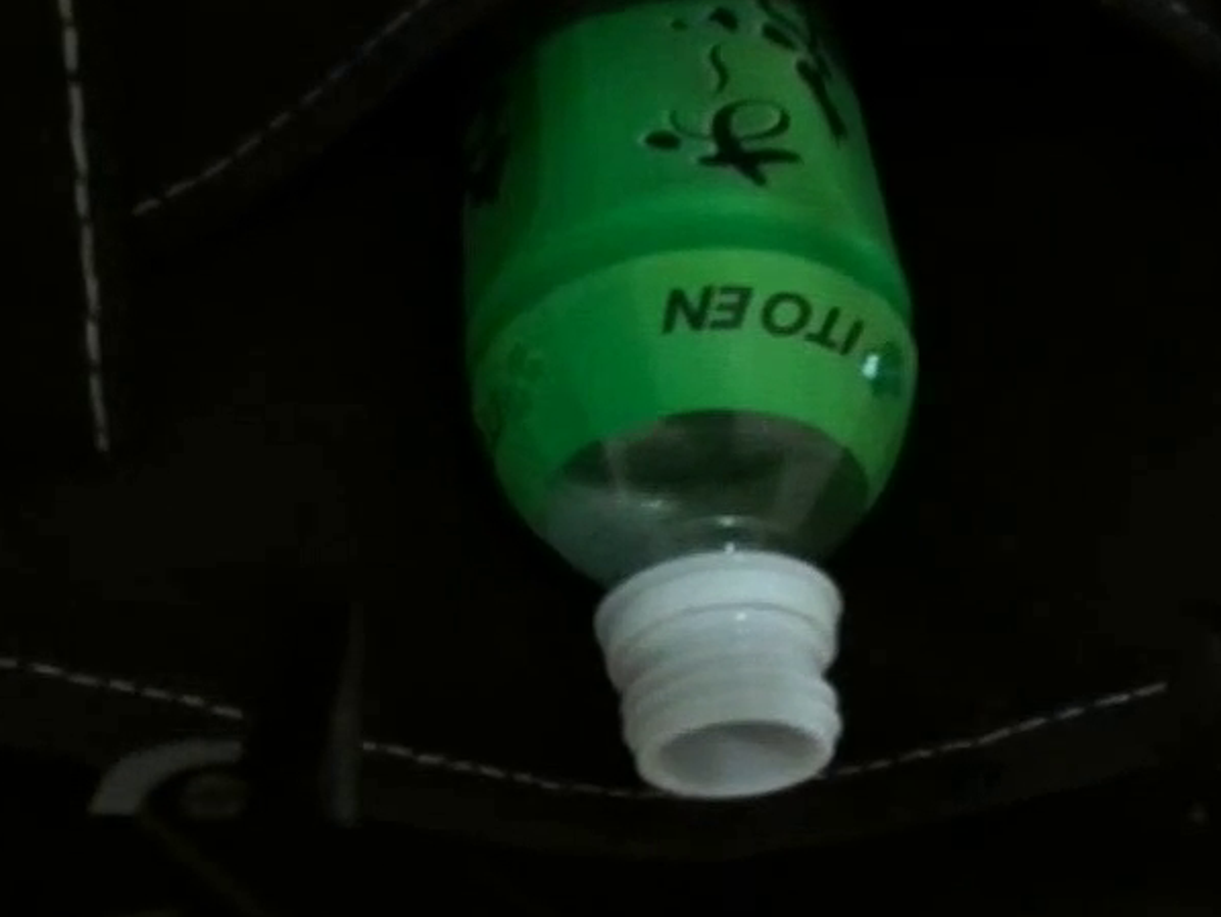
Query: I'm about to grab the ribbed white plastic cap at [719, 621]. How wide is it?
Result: 2.7 cm
